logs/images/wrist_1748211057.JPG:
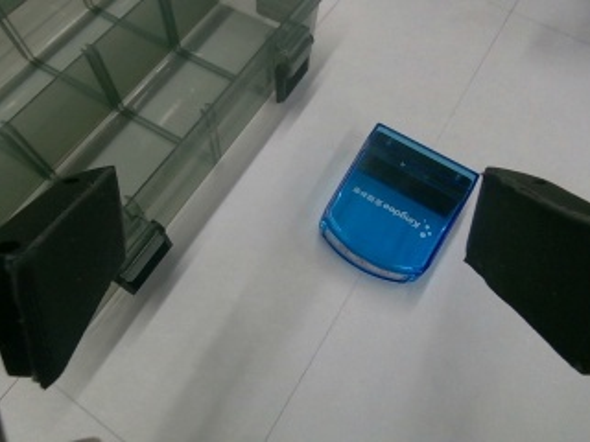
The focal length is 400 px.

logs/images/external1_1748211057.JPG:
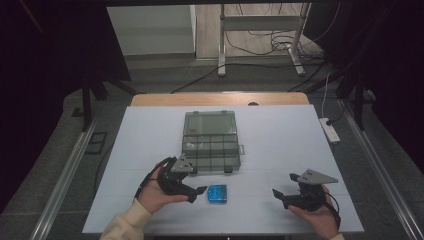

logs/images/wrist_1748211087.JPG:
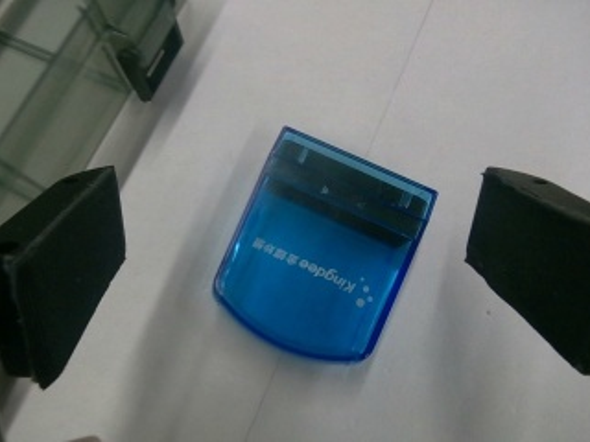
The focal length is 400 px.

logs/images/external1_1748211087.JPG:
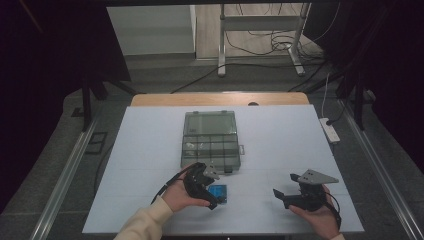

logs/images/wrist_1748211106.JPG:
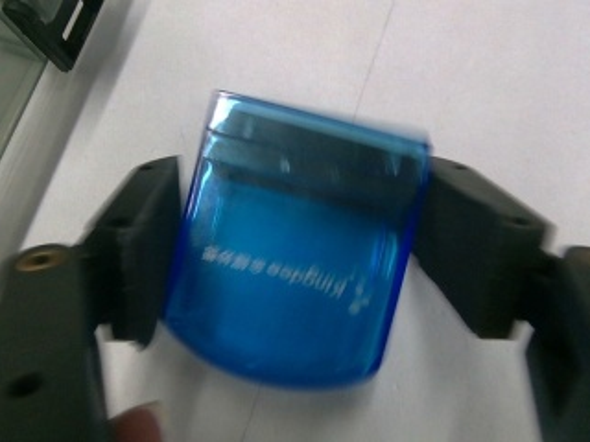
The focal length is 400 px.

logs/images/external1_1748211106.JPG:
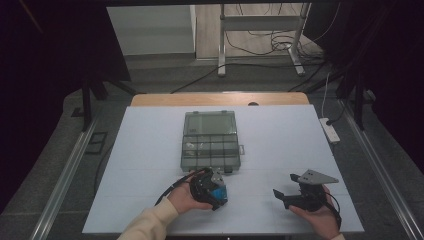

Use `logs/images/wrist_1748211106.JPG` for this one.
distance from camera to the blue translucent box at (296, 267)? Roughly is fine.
I'd say 3 inches.
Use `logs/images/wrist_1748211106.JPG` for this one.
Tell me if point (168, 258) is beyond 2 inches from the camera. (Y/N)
Y
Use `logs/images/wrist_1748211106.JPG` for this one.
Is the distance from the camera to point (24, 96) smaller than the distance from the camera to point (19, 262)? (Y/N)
N
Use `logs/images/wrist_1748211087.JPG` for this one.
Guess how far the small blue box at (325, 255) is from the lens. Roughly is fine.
I'd estimate 4 inches.
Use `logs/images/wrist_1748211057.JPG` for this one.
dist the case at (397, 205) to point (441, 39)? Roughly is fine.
I'd say 5 inches.
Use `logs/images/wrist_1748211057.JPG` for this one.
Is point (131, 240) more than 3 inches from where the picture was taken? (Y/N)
Y
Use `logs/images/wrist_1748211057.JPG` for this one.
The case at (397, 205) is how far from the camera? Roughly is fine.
It's 7 inches away.
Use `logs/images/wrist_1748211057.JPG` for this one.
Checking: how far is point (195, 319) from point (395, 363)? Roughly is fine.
About 3 inches, straight-line.
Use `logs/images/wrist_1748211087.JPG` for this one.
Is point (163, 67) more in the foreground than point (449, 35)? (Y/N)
Y
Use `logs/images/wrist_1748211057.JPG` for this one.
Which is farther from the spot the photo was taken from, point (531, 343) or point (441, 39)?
Farther: point (441, 39)
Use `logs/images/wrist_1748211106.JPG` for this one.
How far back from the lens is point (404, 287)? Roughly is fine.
The depth is 4 inches.
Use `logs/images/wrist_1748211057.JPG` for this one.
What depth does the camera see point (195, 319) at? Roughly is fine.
It's roughly 6 inches from the lens.
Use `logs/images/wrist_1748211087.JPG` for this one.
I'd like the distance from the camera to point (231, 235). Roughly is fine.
5 inches, roughly.
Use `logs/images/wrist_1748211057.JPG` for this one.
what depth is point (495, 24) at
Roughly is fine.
Around 10 inches.
